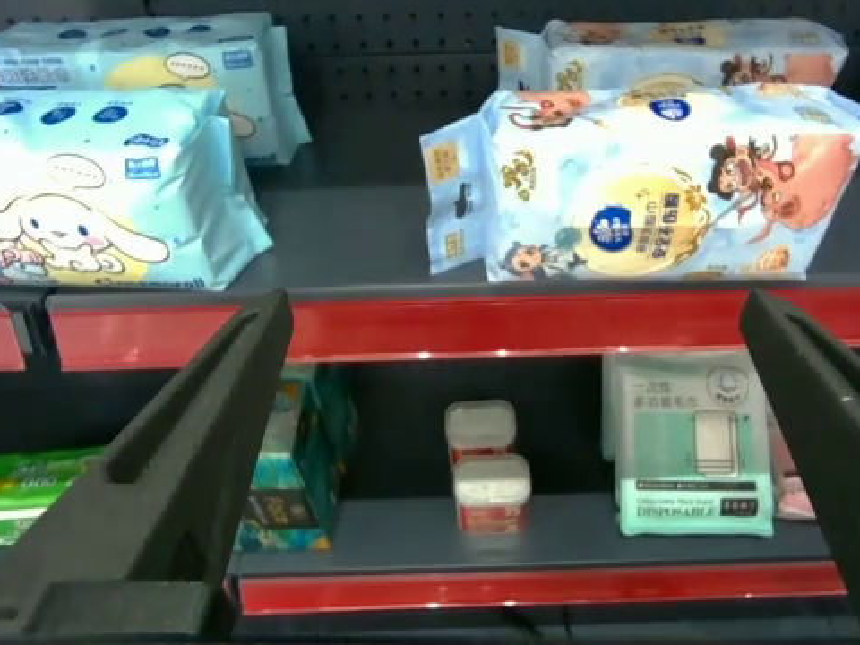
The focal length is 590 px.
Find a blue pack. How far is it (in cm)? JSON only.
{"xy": [74, 189], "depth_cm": 32.9}
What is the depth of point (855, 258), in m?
0.390
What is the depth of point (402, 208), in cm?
44.9
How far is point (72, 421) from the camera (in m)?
0.757
